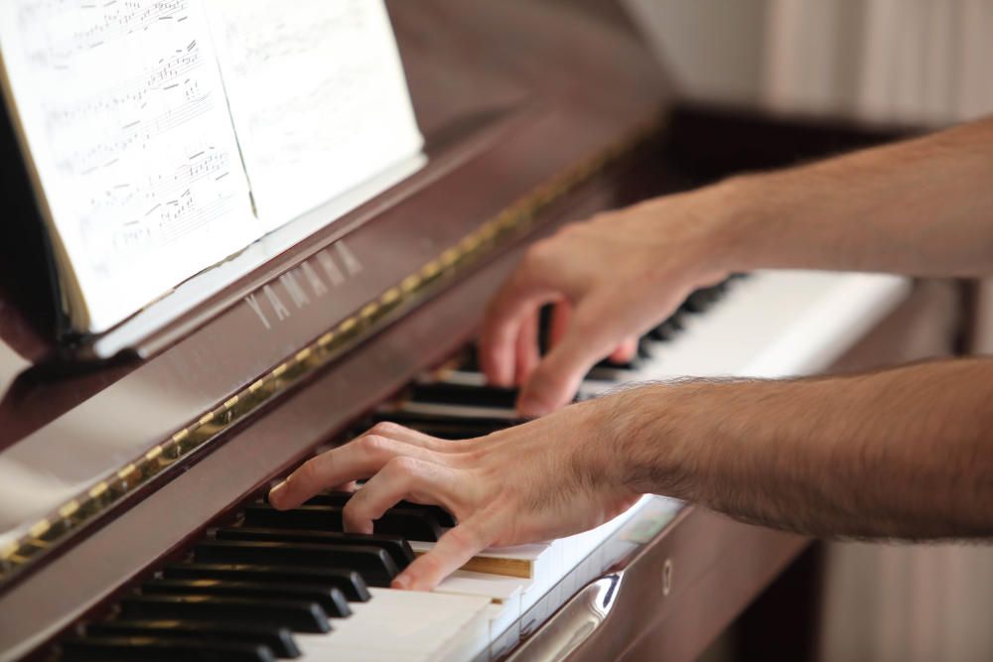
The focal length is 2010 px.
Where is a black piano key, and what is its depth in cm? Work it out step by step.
Location: (252, 592)
Endpoints: (143, 584), (346, 599)
Size in the image = sqrt((346 - 143)^2 + (599 - 584)^2) = 204 px
Real size ≈ 8.5 cm
Depth = focal length * real size / size in the image = 2010 * 8.5 / 204 = 83.8 cm
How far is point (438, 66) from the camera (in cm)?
119.0
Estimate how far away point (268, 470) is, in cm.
94.6
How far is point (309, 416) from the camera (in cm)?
98.7
